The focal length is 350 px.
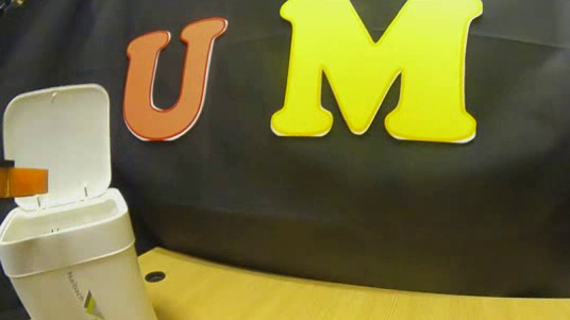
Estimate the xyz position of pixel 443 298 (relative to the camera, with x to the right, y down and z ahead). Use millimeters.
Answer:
(304, 315, 580)

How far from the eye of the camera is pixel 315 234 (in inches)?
26.09

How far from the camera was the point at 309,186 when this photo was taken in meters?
0.634

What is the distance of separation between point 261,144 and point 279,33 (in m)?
0.241

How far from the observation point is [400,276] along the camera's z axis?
623 mm

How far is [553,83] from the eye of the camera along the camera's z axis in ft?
1.345

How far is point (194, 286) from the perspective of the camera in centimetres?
72.1

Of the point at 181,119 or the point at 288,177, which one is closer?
the point at 288,177

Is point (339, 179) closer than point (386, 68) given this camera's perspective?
No

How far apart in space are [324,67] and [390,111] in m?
0.148

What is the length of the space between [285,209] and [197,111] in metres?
0.314

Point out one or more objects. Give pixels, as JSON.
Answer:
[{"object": "bin", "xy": [85, 303]}]

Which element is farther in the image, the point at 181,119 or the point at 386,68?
the point at 181,119

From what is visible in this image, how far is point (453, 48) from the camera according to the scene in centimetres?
47.9

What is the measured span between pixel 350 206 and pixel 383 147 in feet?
0.460

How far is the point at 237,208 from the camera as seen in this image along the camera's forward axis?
71.9 centimetres

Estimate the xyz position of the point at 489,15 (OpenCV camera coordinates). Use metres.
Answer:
(0.300, -0.289, 0.450)

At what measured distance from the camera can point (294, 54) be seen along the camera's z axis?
61.1 centimetres
